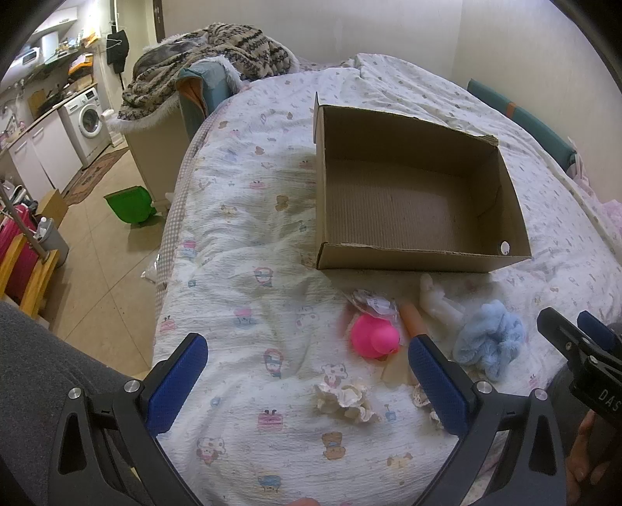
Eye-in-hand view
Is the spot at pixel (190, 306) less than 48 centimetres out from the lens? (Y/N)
Y
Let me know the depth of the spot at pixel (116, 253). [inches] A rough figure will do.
36 inches
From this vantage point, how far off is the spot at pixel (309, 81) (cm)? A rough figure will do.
73 centimetres
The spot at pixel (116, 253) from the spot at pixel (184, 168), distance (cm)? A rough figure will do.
87 centimetres
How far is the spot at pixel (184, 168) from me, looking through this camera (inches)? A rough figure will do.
16 inches
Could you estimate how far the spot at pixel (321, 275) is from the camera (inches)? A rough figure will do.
11 inches
